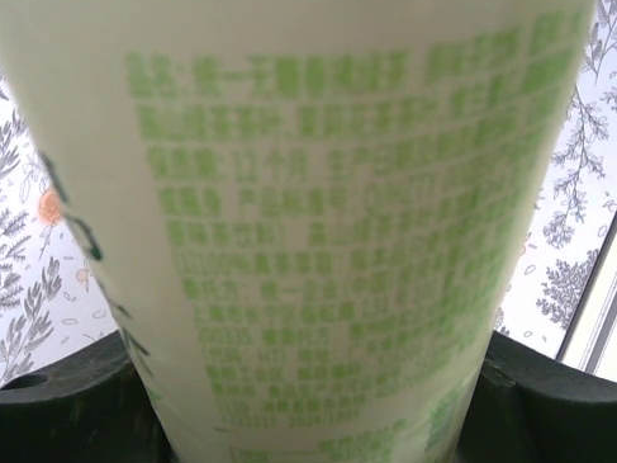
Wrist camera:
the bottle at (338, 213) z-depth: 4.9 centimeters
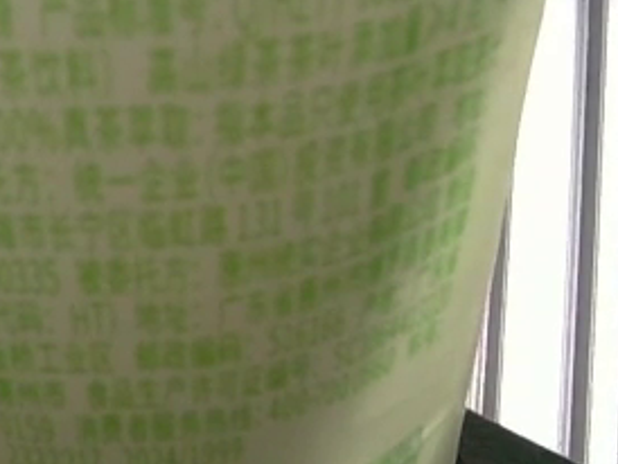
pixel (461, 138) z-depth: 6.3 centimeters
